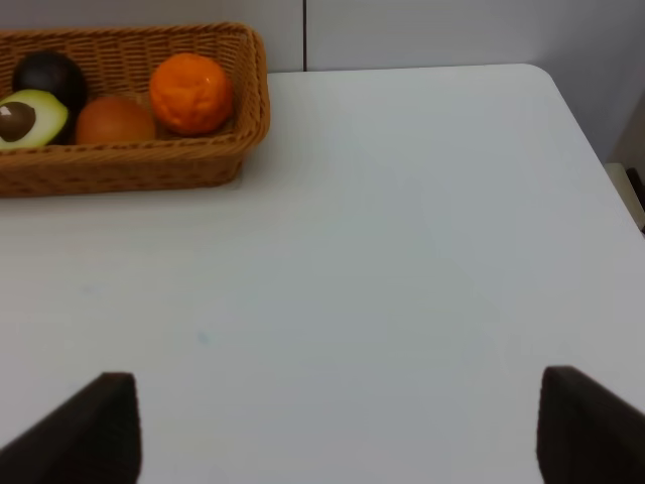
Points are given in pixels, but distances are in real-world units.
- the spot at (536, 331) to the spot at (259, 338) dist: 20.2 cm
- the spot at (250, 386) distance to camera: 41.1 cm
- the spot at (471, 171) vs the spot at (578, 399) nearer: the spot at (578, 399)
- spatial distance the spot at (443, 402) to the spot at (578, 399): 31.7 cm
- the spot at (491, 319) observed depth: 45.3 cm
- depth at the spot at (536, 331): 44.6 cm
